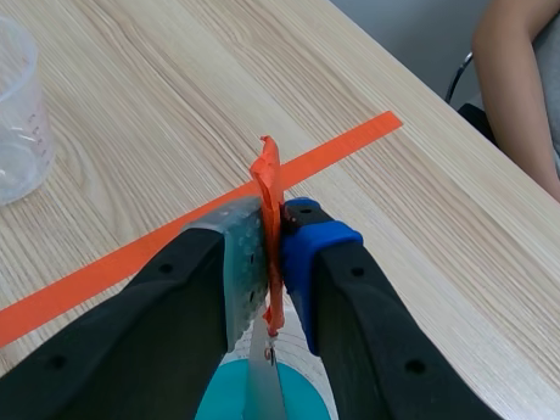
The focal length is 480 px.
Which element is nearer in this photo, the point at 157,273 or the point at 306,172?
the point at 157,273

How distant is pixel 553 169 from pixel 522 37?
19.7 cm

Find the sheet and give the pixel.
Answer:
[262,401]

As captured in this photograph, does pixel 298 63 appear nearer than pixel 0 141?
No

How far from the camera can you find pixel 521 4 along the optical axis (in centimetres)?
62.8

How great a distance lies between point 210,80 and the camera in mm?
408

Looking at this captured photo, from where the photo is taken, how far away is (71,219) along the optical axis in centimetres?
31.6

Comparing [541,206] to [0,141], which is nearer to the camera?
[0,141]

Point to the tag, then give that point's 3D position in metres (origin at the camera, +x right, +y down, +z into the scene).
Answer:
(268, 211), at (-0.003, 0.000, 0.122)

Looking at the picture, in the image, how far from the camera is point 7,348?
0.267 metres

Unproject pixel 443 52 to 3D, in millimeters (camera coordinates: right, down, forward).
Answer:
(332, -319, 937)

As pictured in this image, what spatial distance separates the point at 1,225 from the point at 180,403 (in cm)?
26.3

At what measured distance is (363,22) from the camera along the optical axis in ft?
2.954

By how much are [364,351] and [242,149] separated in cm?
31.3

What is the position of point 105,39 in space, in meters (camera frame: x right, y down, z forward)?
(-0.147, -0.144, 0.413)

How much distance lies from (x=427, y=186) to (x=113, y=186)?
9.48 inches

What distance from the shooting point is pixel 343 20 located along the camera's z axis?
1.627 feet

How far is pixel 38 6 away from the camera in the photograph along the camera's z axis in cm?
42.0

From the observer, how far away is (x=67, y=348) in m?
0.069
